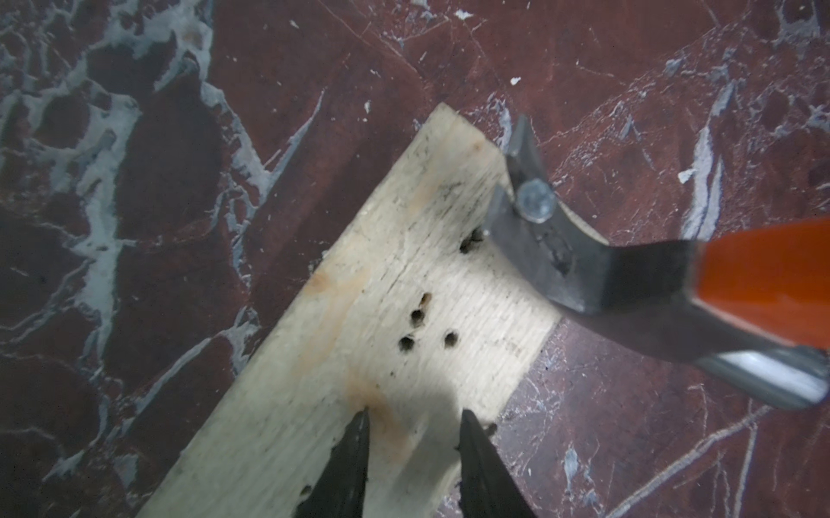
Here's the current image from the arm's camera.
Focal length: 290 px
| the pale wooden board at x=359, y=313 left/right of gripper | left |
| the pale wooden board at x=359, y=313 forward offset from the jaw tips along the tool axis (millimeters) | 20 |
